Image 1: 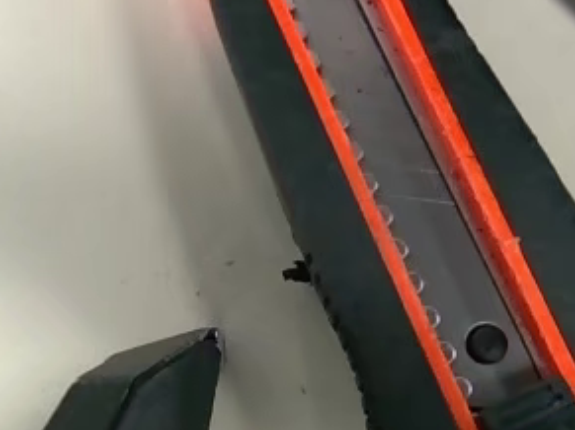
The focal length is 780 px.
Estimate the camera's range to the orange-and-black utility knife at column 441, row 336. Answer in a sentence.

The orange-and-black utility knife at column 441, row 336 is at a depth of 8.5 cm.

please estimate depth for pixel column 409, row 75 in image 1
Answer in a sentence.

The estimated depth of pixel column 409, row 75 in image 1 from the camera is 9.7 cm.

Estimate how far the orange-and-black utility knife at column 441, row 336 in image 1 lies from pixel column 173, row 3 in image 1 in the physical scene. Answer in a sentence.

The distance separating pixel column 173, row 3 in image 1 and the orange-and-black utility knife at column 441, row 336 in image 1 is roughly 6.3 cm.

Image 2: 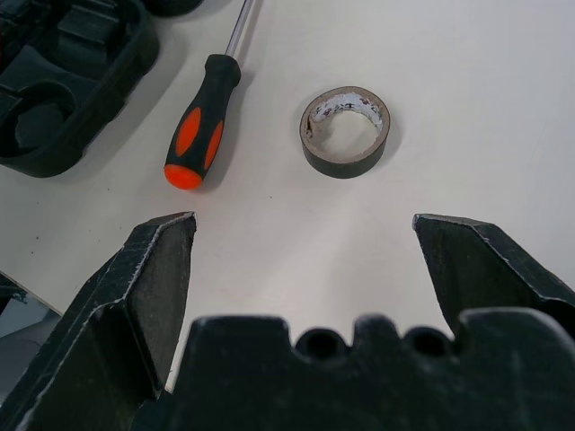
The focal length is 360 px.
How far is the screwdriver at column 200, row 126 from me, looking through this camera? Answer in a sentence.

The z-distance from the camera to the screwdriver at column 200, row 126 is 20.8 cm.

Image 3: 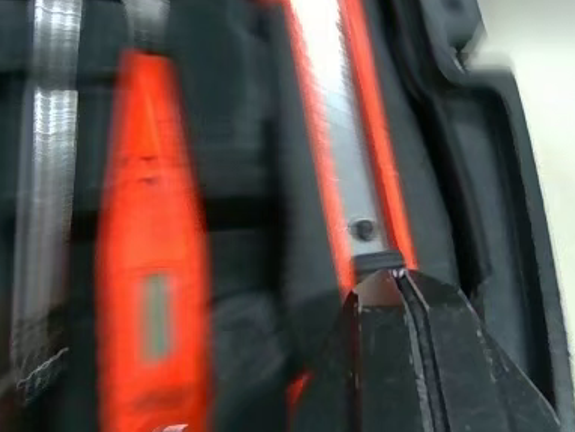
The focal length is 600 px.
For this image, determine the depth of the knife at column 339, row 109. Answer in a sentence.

The range from the camera to the knife at column 339, row 109 is 12.9 cm.

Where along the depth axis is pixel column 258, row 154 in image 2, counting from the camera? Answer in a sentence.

The camera depth at pixel column 258, row 154 in image 2 is 21.4 cm.

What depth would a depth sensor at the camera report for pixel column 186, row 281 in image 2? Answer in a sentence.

Pixel column 186, row 281 in image 2 has a depth from the camera of 9.2 cm.

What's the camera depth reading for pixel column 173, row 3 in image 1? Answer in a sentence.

Pixel column 173, row 3 in image 1 is at a depth of 11.8 cm.

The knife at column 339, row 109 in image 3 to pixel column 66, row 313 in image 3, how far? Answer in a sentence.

The straight-line distance between the knife at column 339, row 109 in image 3 and pixel column 66, row 313 in image 3 is 6.8 cm.

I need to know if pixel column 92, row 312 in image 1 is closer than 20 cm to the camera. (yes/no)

yes

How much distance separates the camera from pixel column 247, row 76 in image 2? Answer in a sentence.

Relative to the camera, pixel column 247, row 76 in image 2 sits at a depth of 23.1 cm.

